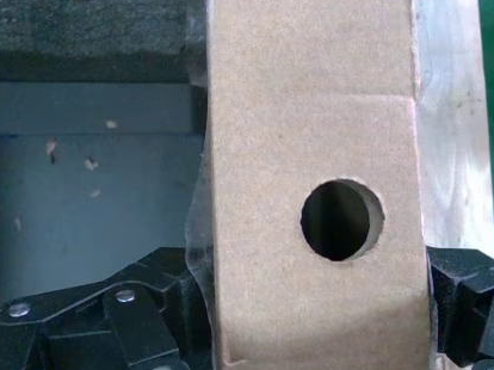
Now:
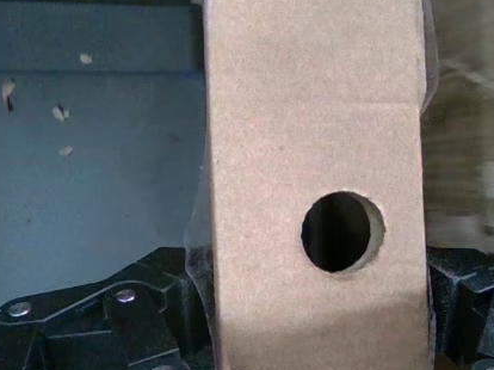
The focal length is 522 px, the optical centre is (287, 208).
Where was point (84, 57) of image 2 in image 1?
[110, 123]
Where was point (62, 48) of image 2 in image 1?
[94, 116]
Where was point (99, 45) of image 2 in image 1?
[122, 114]
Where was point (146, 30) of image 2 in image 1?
[157, 102]
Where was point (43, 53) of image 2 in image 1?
[79, 120]
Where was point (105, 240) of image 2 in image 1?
[123, 263]
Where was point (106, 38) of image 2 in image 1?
[127, 109]
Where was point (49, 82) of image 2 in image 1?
[83, 142]
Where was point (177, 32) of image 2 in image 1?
[181, 103]
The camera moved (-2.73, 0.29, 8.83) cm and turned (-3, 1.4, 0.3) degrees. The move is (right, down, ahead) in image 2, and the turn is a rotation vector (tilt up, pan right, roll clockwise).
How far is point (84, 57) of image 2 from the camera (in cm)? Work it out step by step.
Match in image 1: (110, 123)
Lens distortion: small
Corrected for the turn = (110, 123) rotated by (3, -1.4, -0.3) degrees = (93, 95)
Disparity in y = 95 - 57 = 38 px
Pixels from centre = 95 - 208 = -113 px
Depth = (focal length × move down - pixels from centre × move ahead) / disparity = (522 × 0.29 - (-113) × 8.83) / 38 = (151.38 - (-997.79)) / 38 = 1149.17 / 38 = 30.2 cm
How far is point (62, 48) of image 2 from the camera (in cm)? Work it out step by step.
Match in image 1: (94, 116)
Lens distortion: small
Corrected for the turn = (94, 116) rotated by (3, -1.4, -0.3) degrees = (77, 88)
Disparity in y = 88 - 48 = 40 px
Pixels from centre = 88 - 208 = -120 px
Depth = (focal length × move down - pixels from centre × move ahead) / disparity = (522 × 0.29 - (-120) × 8.83) / 40 = (151.38 - (-1059.6)) / 40 = 1210.98 / 40 = 30.3 cm
